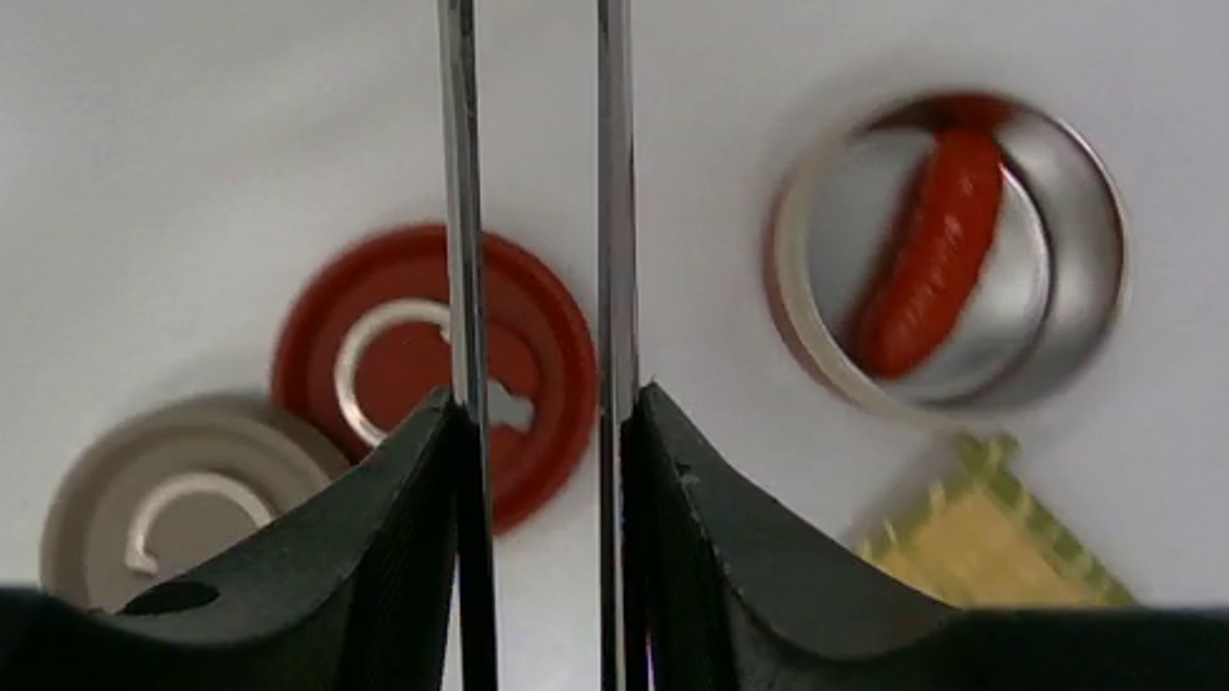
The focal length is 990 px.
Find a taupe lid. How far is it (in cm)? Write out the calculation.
Position in the image: (194, 476)
Edges: (40, 563), (293, 418)
Size in pixels = √((293 - 40)² + (563 - 418)²) = 292 px
True size ≈ 10.0 cm
Depth = focal length · true size / size in pixels = 990 · 10.0 / 292 = 33.9 cm
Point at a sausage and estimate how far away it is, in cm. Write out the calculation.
Position in the image: (926, 287)
Edges: (895, 240), (978, 276)
Size in pixels = √((978 - 895)² + (276 - 240)²) = 90 px
True size ≈ 3.0 cm
Depth = focal length · true size / size in pixels = 990 · 3.0 / 90 = 33.0 cm
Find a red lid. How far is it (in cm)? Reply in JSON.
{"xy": [360, 353], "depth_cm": 34.6}
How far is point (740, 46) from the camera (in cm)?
37.6
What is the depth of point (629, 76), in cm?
37.3
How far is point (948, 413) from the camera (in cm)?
33.5
